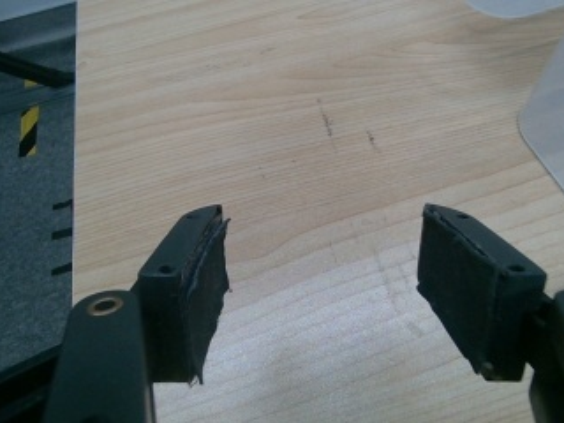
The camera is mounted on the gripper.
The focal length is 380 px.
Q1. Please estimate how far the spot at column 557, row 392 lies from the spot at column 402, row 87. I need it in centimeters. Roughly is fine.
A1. about 20cm

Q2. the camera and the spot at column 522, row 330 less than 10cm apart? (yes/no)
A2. yes

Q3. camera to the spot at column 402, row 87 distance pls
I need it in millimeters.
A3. about 230mm

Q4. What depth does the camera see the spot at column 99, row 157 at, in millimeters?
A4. about 228mm

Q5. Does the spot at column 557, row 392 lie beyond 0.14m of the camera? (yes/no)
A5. no

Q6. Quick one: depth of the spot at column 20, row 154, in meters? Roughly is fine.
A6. about 1.06m

